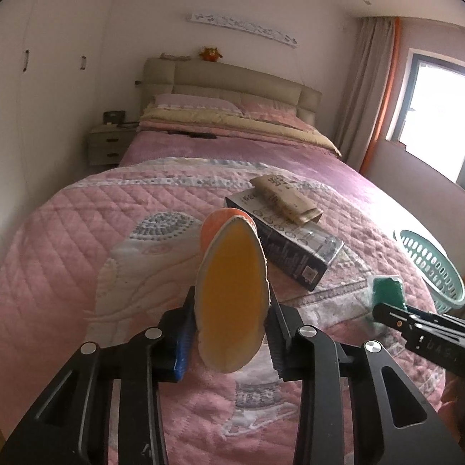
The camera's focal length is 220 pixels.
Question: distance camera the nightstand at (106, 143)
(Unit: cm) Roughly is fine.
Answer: 162 centimeters.

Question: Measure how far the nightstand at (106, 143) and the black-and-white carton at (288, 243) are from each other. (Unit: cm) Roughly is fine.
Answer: 204 centimeters.

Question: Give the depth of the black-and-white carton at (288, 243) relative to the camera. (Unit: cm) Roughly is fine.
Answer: 20 centimeters.

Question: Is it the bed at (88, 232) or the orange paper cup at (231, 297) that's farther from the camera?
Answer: The bed.

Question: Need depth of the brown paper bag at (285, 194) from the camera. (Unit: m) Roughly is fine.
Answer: 0.24 meters.

